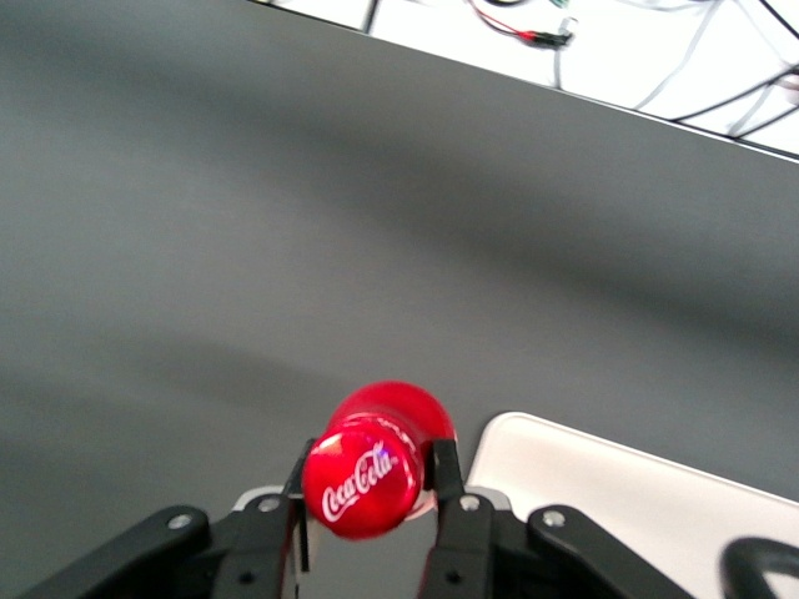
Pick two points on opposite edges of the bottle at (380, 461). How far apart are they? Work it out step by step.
True size: about 2.8 cm
Edge pixels: (315, 441), (424, 475)
Apparent size = sqrt((424 - 315)^2 + (475 - 441)^2) = 114 px
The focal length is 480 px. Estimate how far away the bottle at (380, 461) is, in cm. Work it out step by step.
Depth = focal length * true size / apparent size = 480 * 2.8 / 114 = 11.8 cm
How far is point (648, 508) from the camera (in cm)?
51.6
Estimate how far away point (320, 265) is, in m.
0.53
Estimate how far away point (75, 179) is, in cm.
53.8
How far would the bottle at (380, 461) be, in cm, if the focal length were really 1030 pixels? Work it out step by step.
Depth = focal length * true size / apparent size = 1030 * 2.8 / 114 = 25.3 cm
